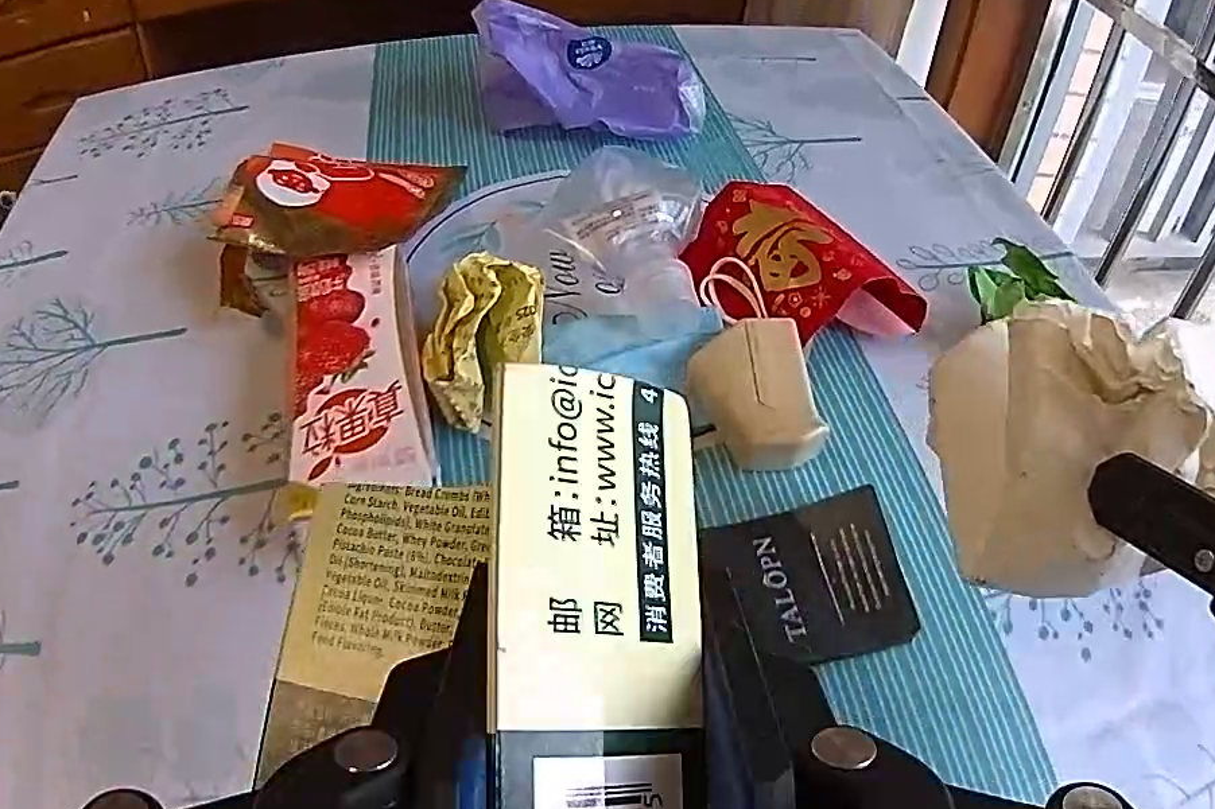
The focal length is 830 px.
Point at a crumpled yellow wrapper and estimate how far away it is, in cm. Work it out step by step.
Location: (480, 323)
Endpoints: (449, 423), (515, 262)
Size in the image = √((515 − 449)² + (423 − 262)²) = 174 px
Actual size ≈ 7.1 cm
Depth = focal length × actual size ÷ size in the image = 830 × 7.1 ÷ 174 = 33.9 cm
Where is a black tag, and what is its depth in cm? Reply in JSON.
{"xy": [816, 572], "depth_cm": 29.3}
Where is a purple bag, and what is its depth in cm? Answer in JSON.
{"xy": [581, 81], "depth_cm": 46.4}
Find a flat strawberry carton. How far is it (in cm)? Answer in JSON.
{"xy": [352, 370], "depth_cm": 30.7}
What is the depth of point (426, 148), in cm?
48.7
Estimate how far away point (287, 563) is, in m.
0.295
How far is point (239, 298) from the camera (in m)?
0.376
